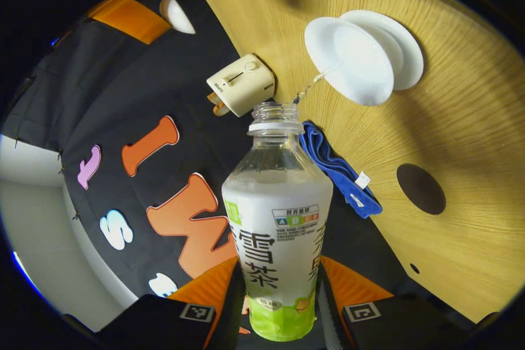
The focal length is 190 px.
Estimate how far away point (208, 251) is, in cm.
55.7
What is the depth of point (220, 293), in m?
0.083
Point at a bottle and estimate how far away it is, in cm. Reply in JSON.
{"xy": [277, 190], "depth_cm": 7.8}
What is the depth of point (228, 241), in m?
0.561
